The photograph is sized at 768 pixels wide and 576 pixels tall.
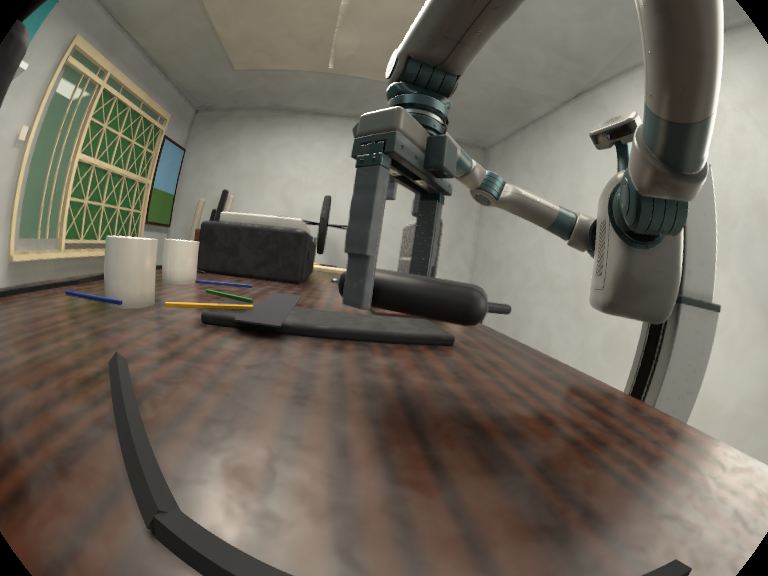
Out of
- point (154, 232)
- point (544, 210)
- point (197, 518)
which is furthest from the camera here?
point (154, 232)

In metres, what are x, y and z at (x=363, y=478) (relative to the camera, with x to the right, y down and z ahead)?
(-0.013, 0.123, 0.147)

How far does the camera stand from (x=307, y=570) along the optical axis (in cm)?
7.3

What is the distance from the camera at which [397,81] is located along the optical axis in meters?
0.241

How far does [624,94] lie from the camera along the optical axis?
1.304 meters

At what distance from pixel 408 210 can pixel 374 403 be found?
3.810 metres

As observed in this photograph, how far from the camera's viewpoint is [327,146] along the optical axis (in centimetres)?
351.2

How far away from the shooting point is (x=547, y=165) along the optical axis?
8.216ft

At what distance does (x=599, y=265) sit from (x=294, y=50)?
10.206 feet

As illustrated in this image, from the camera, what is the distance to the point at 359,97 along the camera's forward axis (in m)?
2.948

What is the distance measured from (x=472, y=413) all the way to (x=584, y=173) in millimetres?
2797

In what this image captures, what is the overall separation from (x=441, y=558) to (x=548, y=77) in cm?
321.8

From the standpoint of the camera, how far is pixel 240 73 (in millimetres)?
2280

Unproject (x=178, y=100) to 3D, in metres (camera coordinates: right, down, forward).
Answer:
(-2.916, -2.661, 2.455)

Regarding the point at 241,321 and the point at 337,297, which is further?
the point at 337,297

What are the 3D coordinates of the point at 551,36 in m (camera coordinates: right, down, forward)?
(1.373, -2.062, 1.255)

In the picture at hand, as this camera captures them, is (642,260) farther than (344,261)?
No

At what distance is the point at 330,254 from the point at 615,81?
4002mm

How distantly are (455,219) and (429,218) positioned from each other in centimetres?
394.2

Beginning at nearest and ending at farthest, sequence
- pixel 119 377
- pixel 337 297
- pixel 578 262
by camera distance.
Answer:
pixel 119 377 → pixel 337 297 → pixel 578 262

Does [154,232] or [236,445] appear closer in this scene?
[236,445]

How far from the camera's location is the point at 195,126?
3.053 m

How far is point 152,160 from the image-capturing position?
231.4 centimetres
